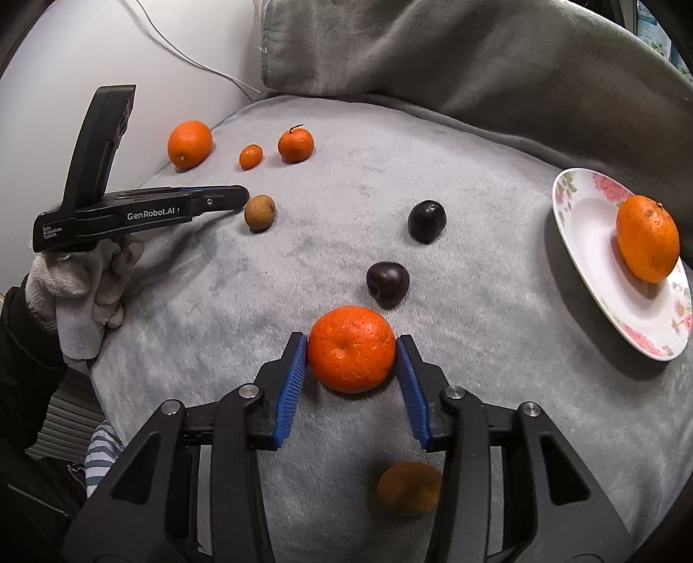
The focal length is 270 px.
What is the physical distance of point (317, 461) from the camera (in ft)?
0.336

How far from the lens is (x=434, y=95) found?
0.261 m

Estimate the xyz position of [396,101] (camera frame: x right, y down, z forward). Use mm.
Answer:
(63, -220, 289)

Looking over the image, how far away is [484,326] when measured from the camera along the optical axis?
131 mm

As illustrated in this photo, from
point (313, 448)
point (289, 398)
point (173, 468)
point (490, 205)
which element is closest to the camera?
point (173, 468)

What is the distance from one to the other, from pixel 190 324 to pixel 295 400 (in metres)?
0.108

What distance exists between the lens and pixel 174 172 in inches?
11.42

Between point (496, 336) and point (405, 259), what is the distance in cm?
7.2

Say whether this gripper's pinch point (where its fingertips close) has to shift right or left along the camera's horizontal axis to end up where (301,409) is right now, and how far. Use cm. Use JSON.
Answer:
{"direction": "left", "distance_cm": 2.4}

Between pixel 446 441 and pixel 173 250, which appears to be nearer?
pixel 446 441

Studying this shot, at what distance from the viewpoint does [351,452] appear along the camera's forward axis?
0.340 feet

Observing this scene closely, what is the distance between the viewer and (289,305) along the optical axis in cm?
15.4

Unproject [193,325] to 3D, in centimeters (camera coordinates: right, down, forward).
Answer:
(-10.1, 3.5, 15.2)

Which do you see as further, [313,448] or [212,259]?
[212,259]

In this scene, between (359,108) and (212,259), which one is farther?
(359,108)

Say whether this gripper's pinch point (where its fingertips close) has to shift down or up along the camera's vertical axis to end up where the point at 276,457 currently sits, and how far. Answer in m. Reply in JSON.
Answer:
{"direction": "down", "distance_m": 0.054}

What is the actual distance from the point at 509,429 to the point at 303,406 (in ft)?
0.308

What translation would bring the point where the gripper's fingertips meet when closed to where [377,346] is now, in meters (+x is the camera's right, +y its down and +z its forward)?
(0.011, -0.006, -0.022)

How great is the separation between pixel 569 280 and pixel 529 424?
0.429 ft

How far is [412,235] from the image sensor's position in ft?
0.562

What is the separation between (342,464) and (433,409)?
0.063 metres

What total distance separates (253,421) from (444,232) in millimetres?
158

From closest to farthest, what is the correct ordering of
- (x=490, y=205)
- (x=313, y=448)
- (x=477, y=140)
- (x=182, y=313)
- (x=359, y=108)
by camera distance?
(x=313, y=448)
(x=182, y=313)
(x=490, y=205)
(x=477, y=140)
(x=359, y=108)

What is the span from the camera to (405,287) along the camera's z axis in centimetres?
14.2

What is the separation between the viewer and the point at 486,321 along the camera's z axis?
132 millimetres

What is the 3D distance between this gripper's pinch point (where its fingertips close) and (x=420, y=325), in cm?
3.9

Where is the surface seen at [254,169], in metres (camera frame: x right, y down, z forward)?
(-0.098, -0.109, 0.253)
